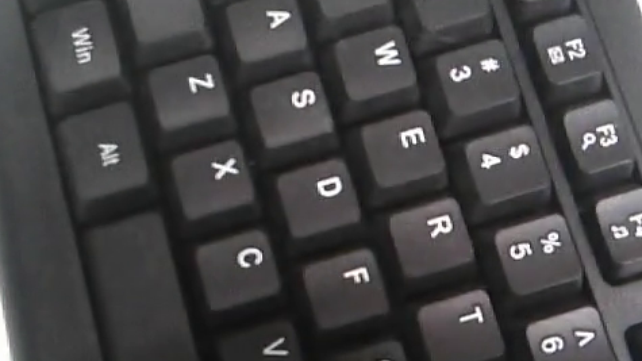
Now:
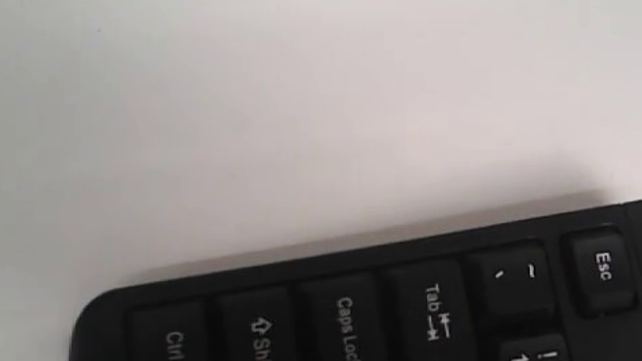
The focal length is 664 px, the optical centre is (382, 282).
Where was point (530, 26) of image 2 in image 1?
out of view
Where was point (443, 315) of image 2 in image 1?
out of view
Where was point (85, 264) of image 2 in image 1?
out of view
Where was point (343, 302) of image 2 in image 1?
out of view
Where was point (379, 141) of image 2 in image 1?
out of view
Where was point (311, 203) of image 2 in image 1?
out of view
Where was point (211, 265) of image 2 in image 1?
out of view
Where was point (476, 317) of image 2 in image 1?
out of view
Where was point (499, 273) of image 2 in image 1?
out of view
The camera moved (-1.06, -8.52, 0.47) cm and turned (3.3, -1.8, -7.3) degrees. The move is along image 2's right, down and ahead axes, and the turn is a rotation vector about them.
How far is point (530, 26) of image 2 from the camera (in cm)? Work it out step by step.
Match in image 1: out of view, so can't triangulate
Depth ≈ 18.0 cm
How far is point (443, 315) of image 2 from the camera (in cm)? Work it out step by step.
Match in image 1: out of view, so can't triangulate
Depth ≈ 14.4 cm
